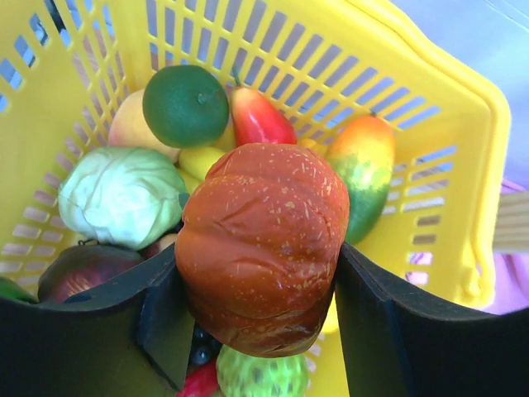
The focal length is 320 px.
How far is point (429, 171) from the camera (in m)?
0.273
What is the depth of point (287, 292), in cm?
9.4
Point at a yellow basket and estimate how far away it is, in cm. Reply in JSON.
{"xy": [430, 108], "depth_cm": 26.9}
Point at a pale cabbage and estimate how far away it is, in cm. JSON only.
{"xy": [120, 194], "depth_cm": 22.5}
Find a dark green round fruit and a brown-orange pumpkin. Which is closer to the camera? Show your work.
Dark green round fruit: pixel (186, 102), depth ≈ 26.2 cm
Brown-orange pumpkin: pixel (263, 241), depth ≈ 9.5 cm
Compare the depths: 9.5 < 26.2
Closer: brown-orange pumpkin
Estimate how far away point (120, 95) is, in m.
0.316
